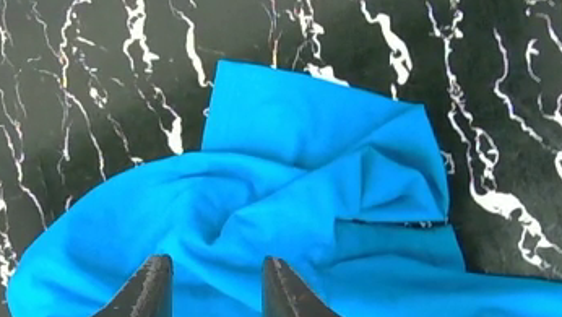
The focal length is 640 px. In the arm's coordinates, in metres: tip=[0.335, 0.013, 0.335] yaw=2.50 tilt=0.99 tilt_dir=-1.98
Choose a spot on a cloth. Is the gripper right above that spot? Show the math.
Cloth: at (315, 173)
Going straight down, the gripper lands at: (371, 251)
Offset right in the picture ≈ -0.034 m
Offset up in the picture ≈ 0.052 m
Picture right, in the arm's axes = (cos(yaw), sin(yaw)) = (cos(2.50), sin(2.50)) = (-0.801, 0.598)
Picture up, in the arm's axes = (-sin(yaw), cos(yaw)) = (-0.598, -0.801)
Move = offset right × picture right + offset up × picture up = -0.034 × (-0.801, 0.598) + 0.052 × (-0.598, -0.801) = (-0.004, -0.062) m
New position = tip + move = (0.335, 0.013) + (-0.004, -0.062) = (0.331, -0.049) m
Length of the move = √((-0.004)² + (-0.062)²) = 0.062 m
Lined up (within 0.02 m)? 0.062 ≥ 0.02, so no
